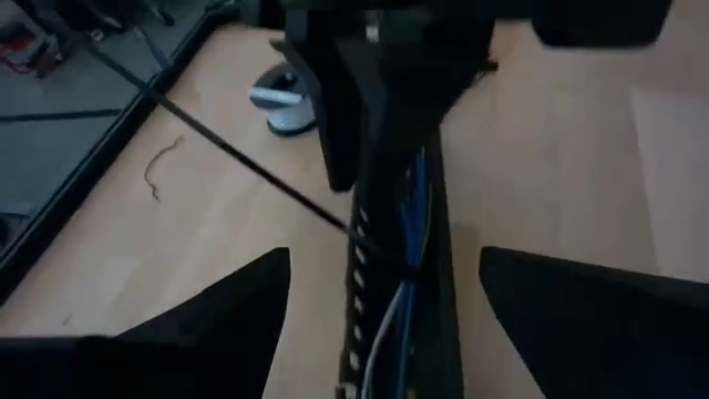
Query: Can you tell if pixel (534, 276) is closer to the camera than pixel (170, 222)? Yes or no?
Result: Yes
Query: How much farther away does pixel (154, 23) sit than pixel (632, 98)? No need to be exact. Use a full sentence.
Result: In this image, pixel (154, 23) is behind pixel (632, 98) by roughly 106 in.
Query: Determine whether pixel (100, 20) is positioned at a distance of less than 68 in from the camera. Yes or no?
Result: No
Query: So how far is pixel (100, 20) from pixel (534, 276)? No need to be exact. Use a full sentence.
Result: The distance from pixel (100, 20) to pixel (534, 276) is 156 in.
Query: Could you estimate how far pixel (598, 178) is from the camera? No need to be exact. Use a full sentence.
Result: The depth of pixel (598, 178) is 8 in.
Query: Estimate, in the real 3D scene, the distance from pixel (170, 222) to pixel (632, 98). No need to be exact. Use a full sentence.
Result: From pixel (170, 222) to pixel (632, 98) it is 14 in.
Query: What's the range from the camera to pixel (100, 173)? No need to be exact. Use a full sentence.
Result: Pixel (100, 173) appears at a camera distance of 15 in.
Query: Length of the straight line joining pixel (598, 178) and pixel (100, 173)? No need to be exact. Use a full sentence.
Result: Pixel (100, 173) lies at a distance from pixel (598, 178) of about 18 in.
